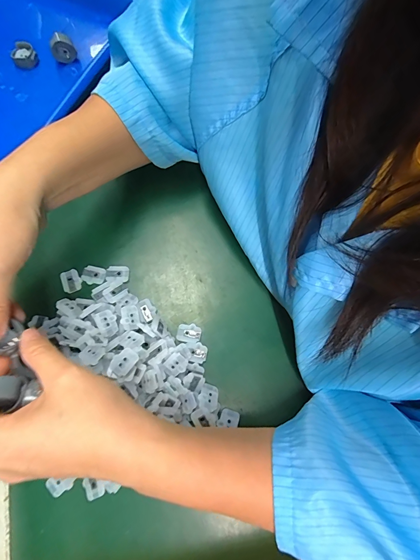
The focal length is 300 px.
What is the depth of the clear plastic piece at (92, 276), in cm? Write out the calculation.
Opposite edges: (81, 275), (105, 275)
True span ≈ 2.4 cm
Span in pixels = 105 - 81 = 24 px
Depth = focal length · true span / span in pixels = 300 · 2.4 / 24 = 30.0 cm
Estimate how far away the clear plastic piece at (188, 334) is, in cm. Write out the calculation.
Opposite edges: (176, 333), (201, 333)
True span ≈ 2.3 cm
Span in pixels = 201 - 176 = 25 px
Depth = focal length · true span / span in pixels = 300 · 2.3 / 25 = 27.6 cm
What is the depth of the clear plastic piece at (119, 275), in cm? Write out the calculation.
Opposite edges: (106, 274), (129, 274)
True span ≈ 2.2 cm
Span in pixels = 129 - 106 = 23 px
Depth = focal length · true span / span in pixels = 300 · 2.2 / 23 = 28.7 cm
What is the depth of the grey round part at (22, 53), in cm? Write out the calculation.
Opposite edges: (24, 41), (25, 70)
True span ≈ 3.5 cm
Span in pixels = √((25 - 24)² + (70 - 41)²) = 29 px
Depth = focal length · true span / span in pixels = 300 · 3.5 / 29 = 36.2 cm
